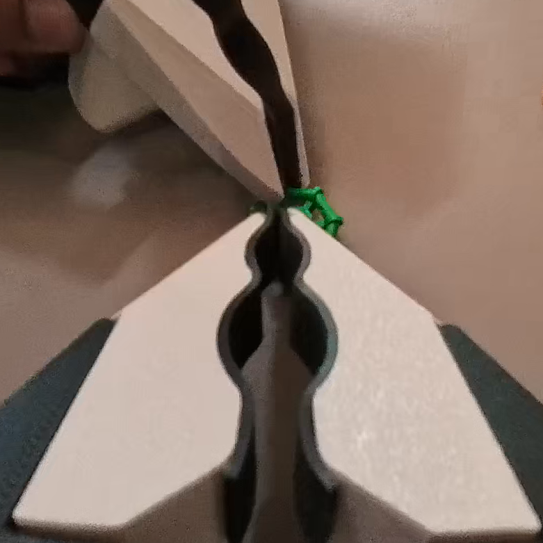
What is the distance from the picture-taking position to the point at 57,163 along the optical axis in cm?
21.0

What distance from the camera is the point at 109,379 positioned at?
84 millimetres

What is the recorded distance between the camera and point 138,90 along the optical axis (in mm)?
156

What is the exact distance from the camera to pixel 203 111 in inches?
5.59

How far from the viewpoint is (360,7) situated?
0.180m

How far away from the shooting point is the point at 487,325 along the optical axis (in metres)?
0.139

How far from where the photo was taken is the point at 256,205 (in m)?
0.163

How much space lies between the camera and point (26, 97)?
228 millimetres
